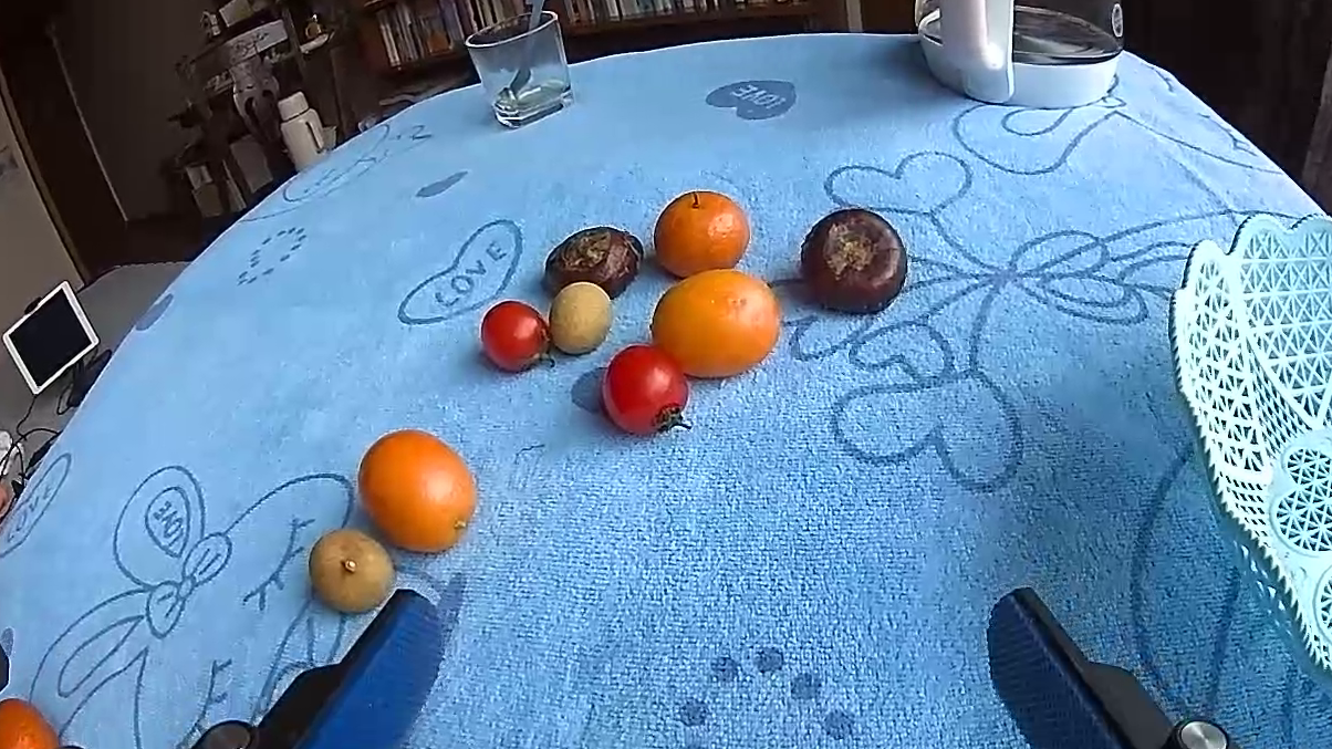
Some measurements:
From the camera's spot, on which side of the dark fruit seen at <852, 258> should I tell someone to look for the small tan fruit seen at <347, 562>, right or left?
Left
Put a dot at the midpoint of the small tan fruit seen at <347, 562> and the dark fruit seen at <852, 258>: is the dark fruit seen at <852, 258> to the dot's right or left?
Right
